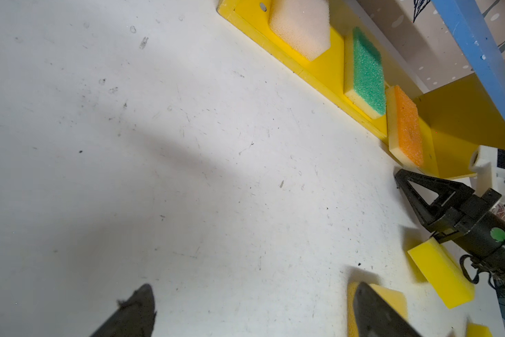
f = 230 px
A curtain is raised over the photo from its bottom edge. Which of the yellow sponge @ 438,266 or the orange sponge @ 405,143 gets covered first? the yellow sponge
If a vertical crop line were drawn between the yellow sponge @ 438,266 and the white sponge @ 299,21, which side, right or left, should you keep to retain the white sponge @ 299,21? left
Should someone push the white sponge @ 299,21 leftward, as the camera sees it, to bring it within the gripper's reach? yes
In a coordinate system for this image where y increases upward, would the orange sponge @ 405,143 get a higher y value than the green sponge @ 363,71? no
